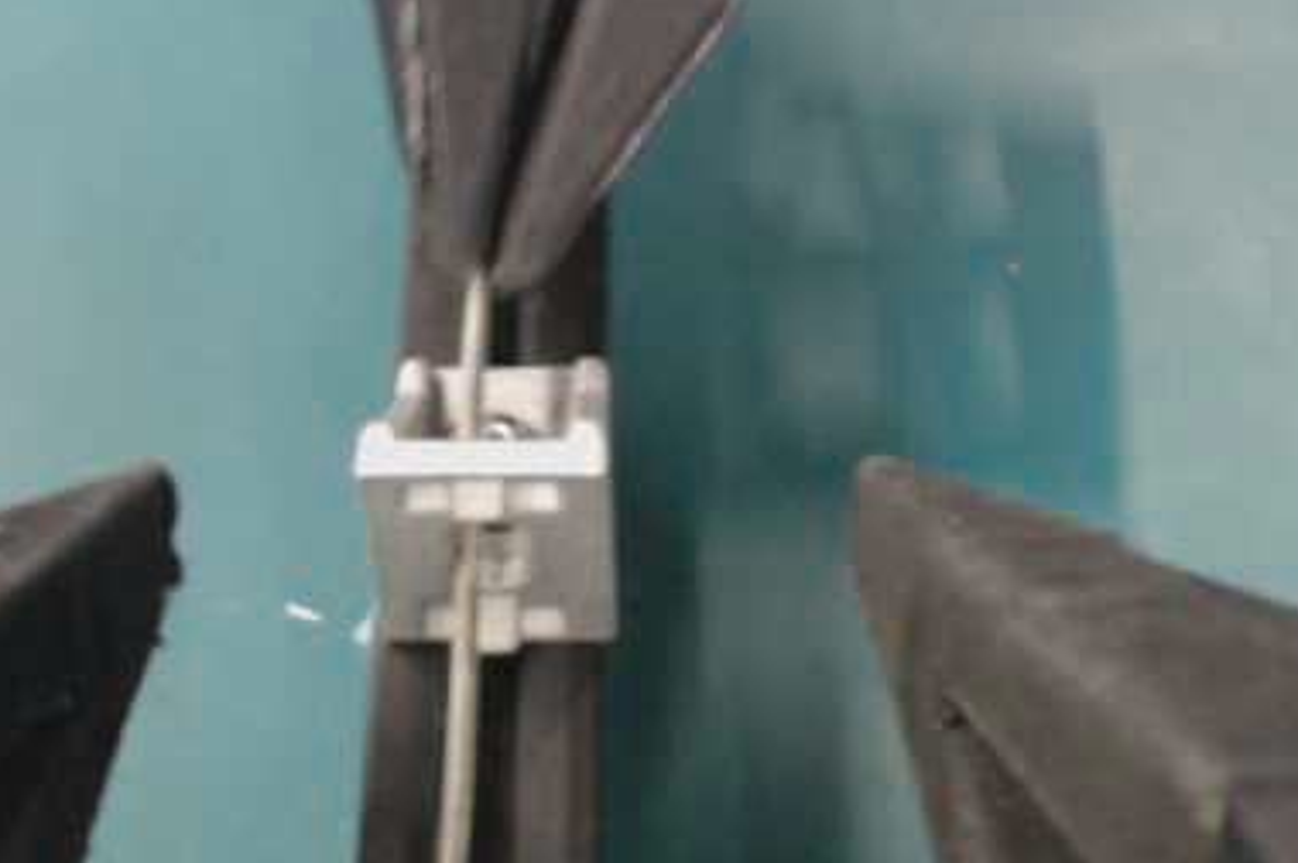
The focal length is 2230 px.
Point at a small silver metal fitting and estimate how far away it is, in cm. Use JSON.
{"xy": [525, 484], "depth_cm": 16.8}
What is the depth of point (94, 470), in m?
0.244
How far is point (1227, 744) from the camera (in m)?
0.081
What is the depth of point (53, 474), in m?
0.244
